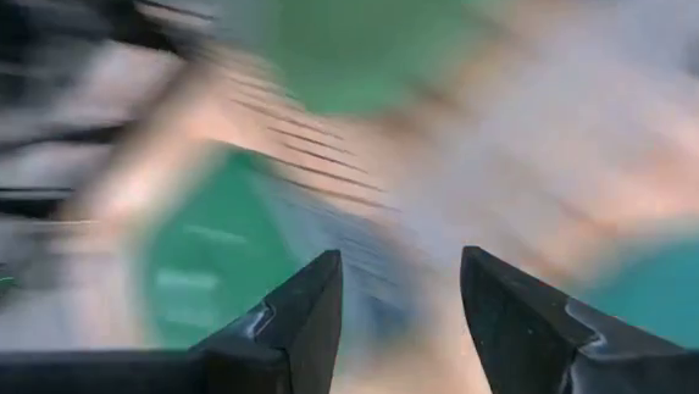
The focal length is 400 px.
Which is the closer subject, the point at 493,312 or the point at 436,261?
the point at 493,312

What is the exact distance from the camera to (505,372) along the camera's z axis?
0.257 feet

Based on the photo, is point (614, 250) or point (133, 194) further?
point (133, 194)

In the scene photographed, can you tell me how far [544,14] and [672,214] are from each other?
22.6cm

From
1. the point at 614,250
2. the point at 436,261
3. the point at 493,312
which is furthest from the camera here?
the point at 436,261

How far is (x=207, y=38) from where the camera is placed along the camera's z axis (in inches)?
24.88

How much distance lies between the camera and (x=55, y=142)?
64.2cm

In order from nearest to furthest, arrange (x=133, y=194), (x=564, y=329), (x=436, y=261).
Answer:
(x=564, y=329), (x=436, y=261), (x=133, y=194)

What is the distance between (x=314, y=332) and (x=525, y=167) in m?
0.33

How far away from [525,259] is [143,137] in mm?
642

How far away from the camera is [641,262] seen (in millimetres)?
292

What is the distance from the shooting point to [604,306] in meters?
0.30

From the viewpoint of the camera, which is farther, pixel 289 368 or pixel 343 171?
pixel 343 171

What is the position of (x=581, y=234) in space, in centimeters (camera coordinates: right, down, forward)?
(19.2, 3.1, 31.8)

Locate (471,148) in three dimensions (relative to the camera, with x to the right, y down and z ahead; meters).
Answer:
(0.121, -0.048, 0.389)

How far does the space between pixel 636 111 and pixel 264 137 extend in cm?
42.0

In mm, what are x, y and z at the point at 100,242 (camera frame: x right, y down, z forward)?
(-417, 76, 671)

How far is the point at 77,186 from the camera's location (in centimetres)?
70.0

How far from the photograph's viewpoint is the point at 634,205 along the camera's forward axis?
304 mm

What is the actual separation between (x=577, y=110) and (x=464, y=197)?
0.13 meters

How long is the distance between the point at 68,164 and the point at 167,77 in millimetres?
234

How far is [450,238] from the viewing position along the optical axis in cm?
37.5

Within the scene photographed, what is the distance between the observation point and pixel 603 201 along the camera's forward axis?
316 mm
